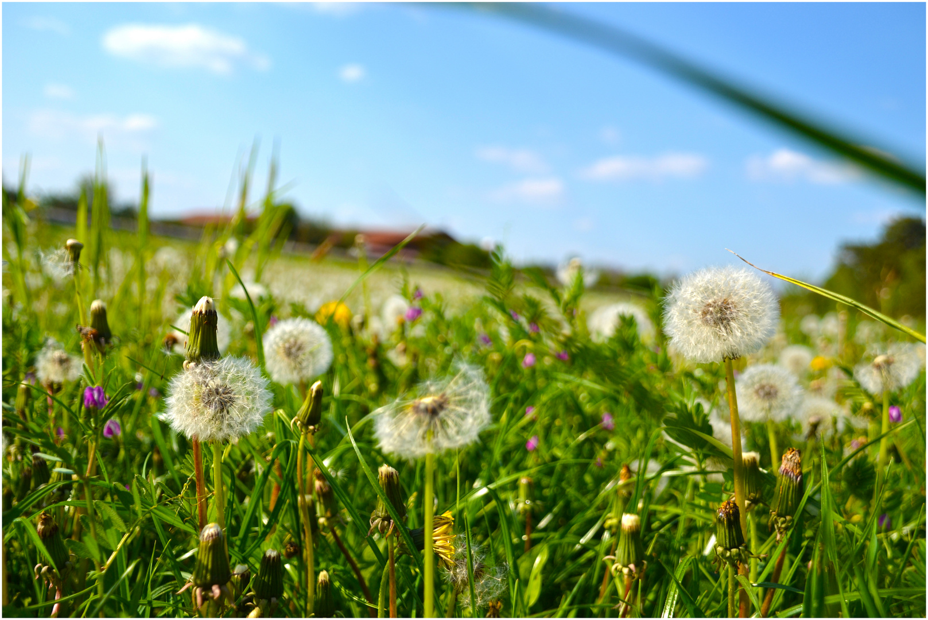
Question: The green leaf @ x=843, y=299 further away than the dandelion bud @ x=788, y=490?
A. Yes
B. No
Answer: B. No

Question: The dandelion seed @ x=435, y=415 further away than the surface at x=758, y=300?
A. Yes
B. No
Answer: B. No

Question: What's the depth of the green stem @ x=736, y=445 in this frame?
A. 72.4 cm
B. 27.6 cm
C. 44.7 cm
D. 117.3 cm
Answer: B. 27.6 cm

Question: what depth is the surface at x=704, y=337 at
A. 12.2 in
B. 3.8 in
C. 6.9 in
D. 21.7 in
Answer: A. 12.2 in

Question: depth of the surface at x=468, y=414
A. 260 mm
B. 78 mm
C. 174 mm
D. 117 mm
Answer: A. 260 mm

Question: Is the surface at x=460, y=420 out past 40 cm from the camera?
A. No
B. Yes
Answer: A. No

